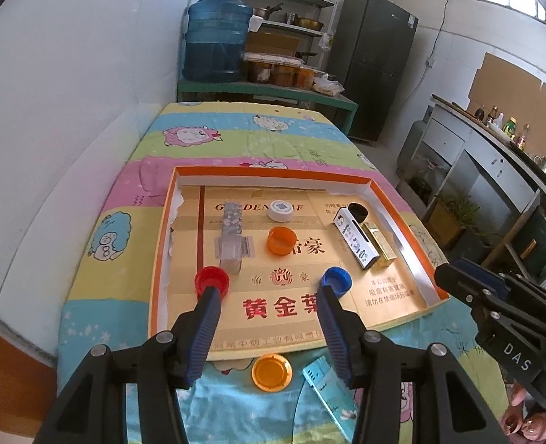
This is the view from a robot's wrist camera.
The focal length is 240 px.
Query: closest to cam between the spot at [357, 85] and the spot at [332, 129]? Use a full sentence.
Result: Between the spot at [357, 85] and the spot at [332, 129], the one that comes first in depth is the spot at [332, 129].
Query: How far from the camera would you say the spot at [142, 178] is? Roughly is fine. Use a full sentence.
Result: The distance from the camera to the spot at [142, 178] is 30 cm.
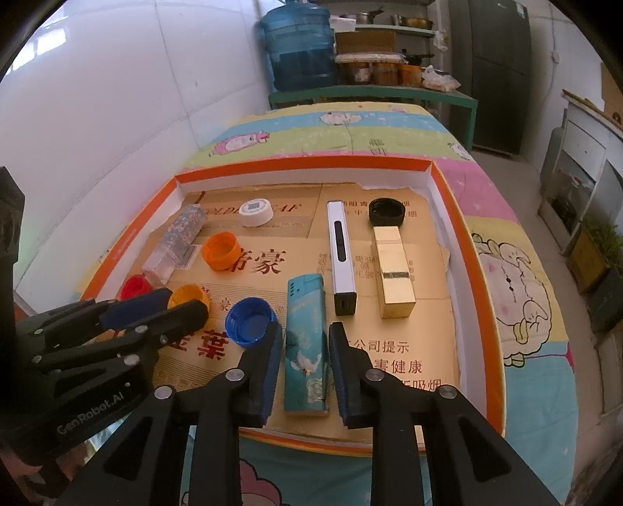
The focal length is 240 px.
Query: closest to cam between the spot at [327, 147] and the spot at [302, 260]? Use a full sentence.
Result: Between the spot at [327, 147] and the spot at [302, 260], the one that comes first in depth is the spot at [302, 260].
Query: How far from the camera would you say the spot at [280, 174] is? Roughly is fine. Use a full sentence.
Result: The distance from the camera to the spot at [280, 174] is 24 cm.
